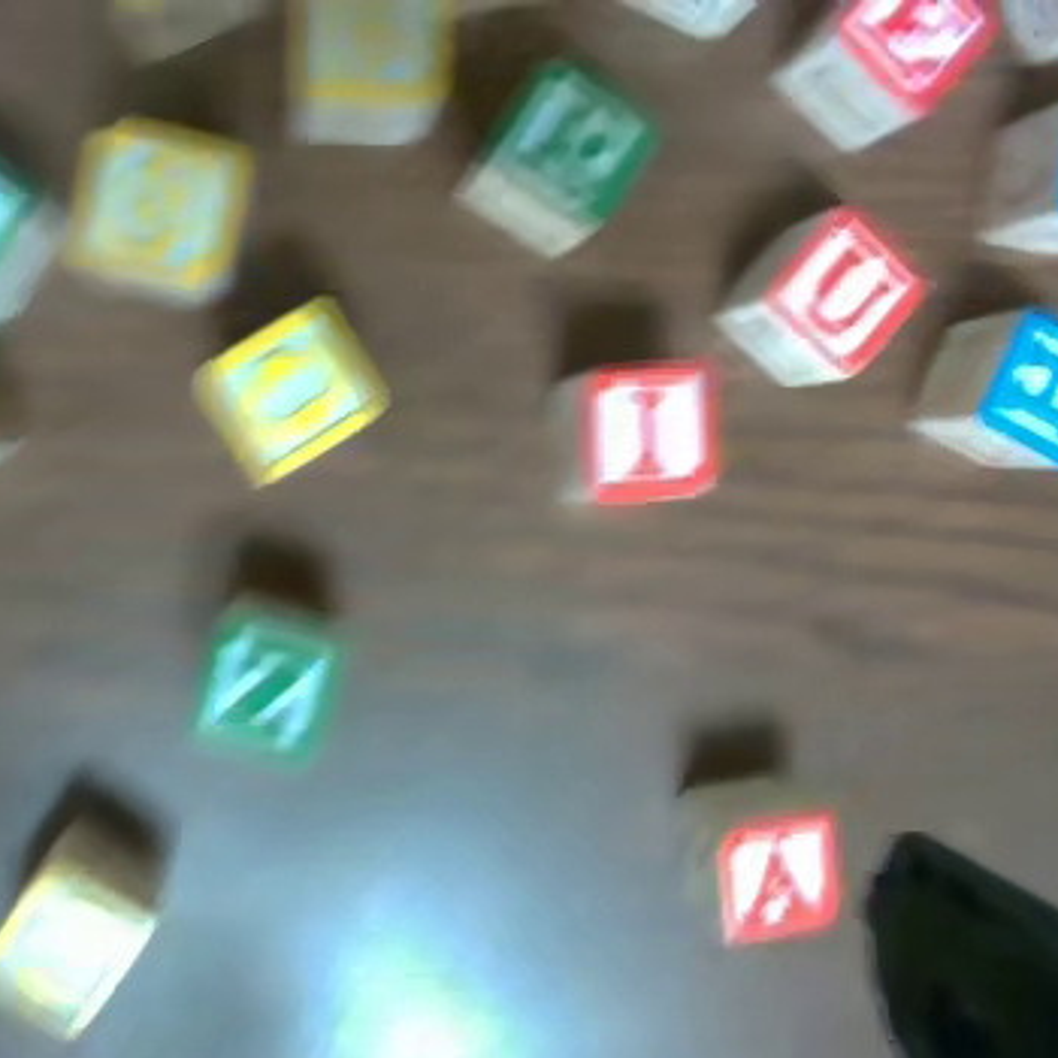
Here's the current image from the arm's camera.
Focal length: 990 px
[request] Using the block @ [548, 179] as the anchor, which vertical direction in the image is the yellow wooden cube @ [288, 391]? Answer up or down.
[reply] down
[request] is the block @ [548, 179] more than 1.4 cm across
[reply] Yes
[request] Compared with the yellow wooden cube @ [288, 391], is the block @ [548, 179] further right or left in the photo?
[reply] right
